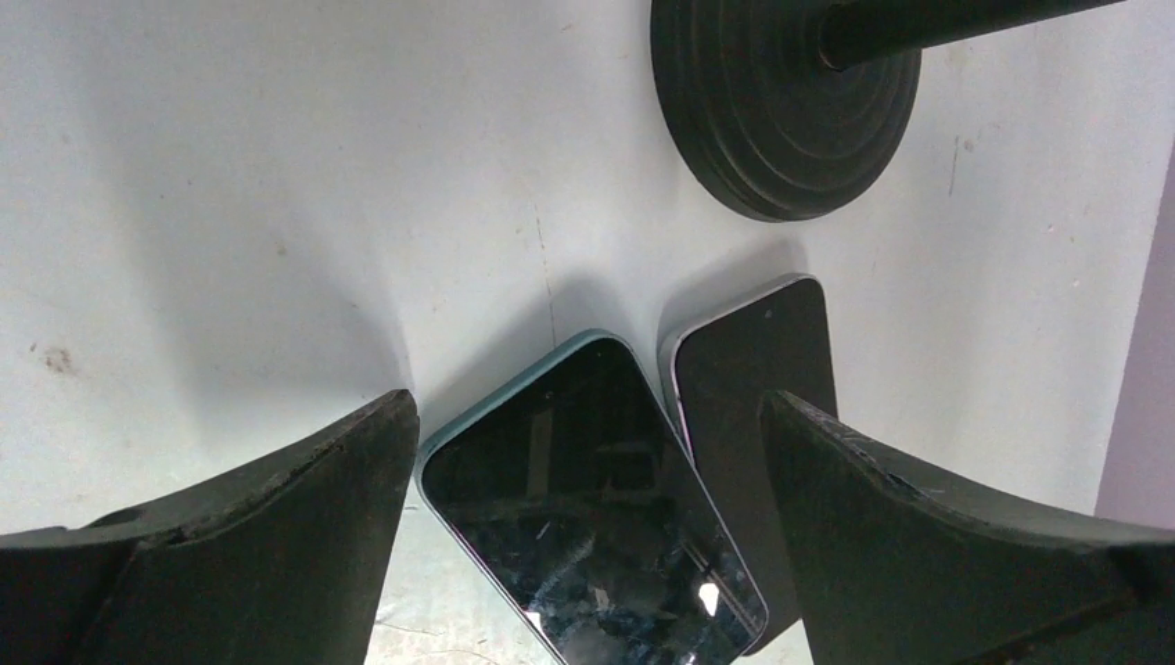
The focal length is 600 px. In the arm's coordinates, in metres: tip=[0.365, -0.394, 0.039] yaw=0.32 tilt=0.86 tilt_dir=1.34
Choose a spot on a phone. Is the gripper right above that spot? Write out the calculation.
Phone: pixel (564, 492)
Going straight down, the gripper lands at: (542, 384)
Gap right in the image ~ 0.008 m
Gap up in the image ~ -0.035 m
Image right, in the arm's axes = (cos(yaw), sin(yaw)) = (cos(0.32), sin(0.32)) = (0.949, 0.315)
Image up, in the arm's axes = (-sin(yaw), cos(yaw)) = (-0.315, 0.949)
Move = gap right * image right + gap up * image up = 0.008 * (0.949, 0.315) + (-0.035) * (-0.315, 0.949) = (0.019, -0.031) m
New position = tip + move = (0.365, -0.394) + (0.019, -0.031) = (0.384, -0.425) m
Distance to move = sqrt(0.019**2 + (-0.031)**2) = 0.036 m
Lined up (within 0.02 m)? 0.036 >= 0.02, so no
